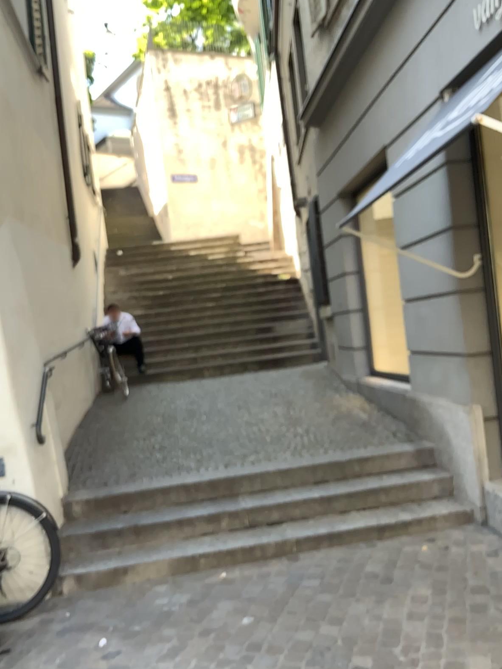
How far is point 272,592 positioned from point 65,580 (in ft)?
4.13

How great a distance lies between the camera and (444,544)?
4114 millimetres

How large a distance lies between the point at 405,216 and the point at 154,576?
280 centimetres

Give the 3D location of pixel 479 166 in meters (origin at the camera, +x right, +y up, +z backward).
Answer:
(1.41, 1.04, -4.37)

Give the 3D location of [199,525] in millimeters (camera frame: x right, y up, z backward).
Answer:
(-340, -1254, -4487)

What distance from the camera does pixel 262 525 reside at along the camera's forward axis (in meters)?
4.51

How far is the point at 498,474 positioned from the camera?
4309mm

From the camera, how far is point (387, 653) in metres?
2.95

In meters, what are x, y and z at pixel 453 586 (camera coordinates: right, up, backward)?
(1.04, -1.29, -3.54)

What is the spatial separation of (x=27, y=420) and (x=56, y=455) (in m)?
0.50

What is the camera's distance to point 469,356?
14.9 feet

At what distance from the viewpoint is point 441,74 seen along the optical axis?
13.7 feet

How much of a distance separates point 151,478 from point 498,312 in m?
2.55

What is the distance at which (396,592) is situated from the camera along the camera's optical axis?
3.55m

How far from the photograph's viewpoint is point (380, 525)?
4.44 m

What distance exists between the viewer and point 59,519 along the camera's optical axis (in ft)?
14.8
